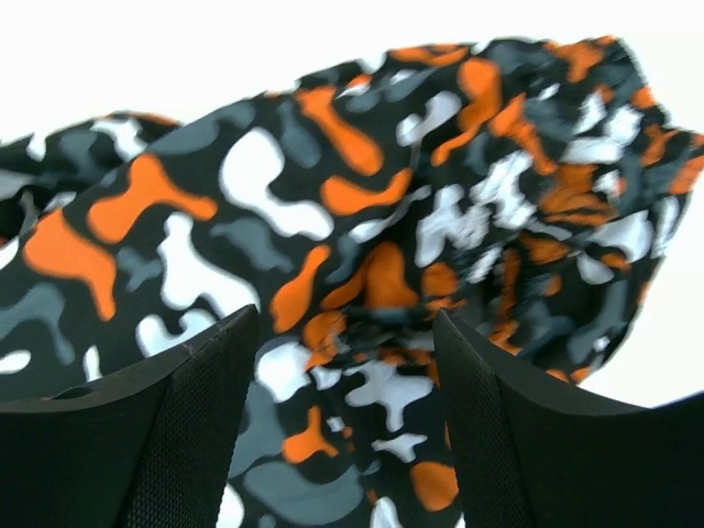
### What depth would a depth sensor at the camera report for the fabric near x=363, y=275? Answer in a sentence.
It's about 8.6 in away.

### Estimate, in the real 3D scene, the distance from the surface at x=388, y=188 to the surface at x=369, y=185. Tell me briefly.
Best guess: 0.4 in.

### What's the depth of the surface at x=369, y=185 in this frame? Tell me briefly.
Somewhere near 8.0 in.

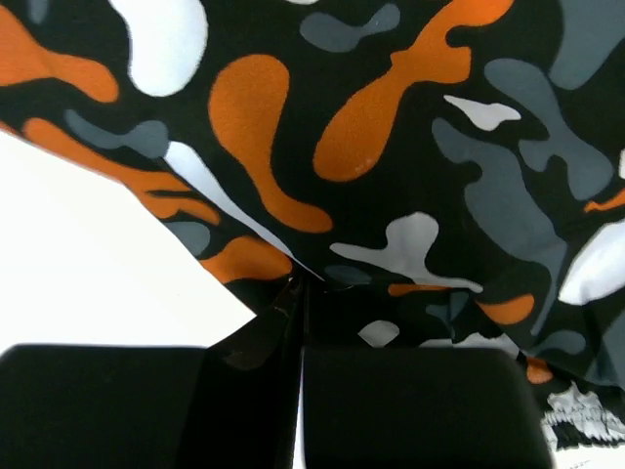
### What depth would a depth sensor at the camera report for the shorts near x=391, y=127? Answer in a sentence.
It's about 3.9 in away.

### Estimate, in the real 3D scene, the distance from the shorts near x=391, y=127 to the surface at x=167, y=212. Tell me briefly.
Best guess: 3.1 in.

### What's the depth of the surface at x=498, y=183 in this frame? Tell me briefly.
Somewhere near 4.2 in.

